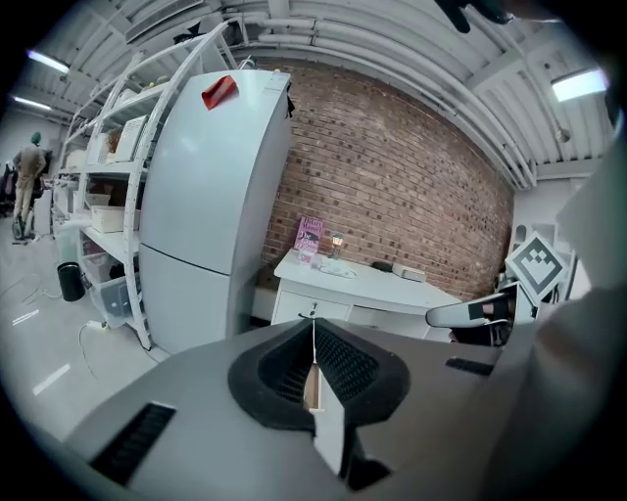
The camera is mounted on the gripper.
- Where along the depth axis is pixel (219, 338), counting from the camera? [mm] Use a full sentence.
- The camera is separated from pixel (219, 338) by 546 millimetres.
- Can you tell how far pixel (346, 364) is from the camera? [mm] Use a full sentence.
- The image puts pixel (346, 364) at a depth of 72 millimetres.
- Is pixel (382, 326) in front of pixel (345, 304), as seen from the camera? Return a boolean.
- False
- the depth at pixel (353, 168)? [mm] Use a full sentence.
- Along the camera's viewing axis, pixel (353, 168) is 1040 millimetres out.
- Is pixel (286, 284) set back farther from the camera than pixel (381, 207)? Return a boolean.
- False
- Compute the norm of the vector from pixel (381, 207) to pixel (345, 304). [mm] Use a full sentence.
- Pixel (345, 304) lies at a distance from pixel (381, 207) of about 859 millimetres.
